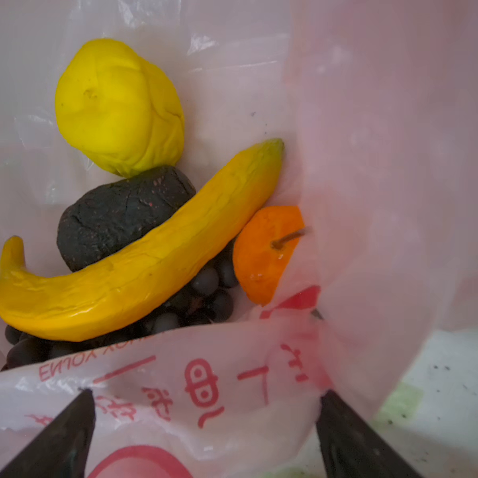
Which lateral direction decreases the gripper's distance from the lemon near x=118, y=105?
left
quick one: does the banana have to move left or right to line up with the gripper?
right
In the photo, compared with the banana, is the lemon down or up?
up
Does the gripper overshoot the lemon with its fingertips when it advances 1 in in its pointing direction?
No
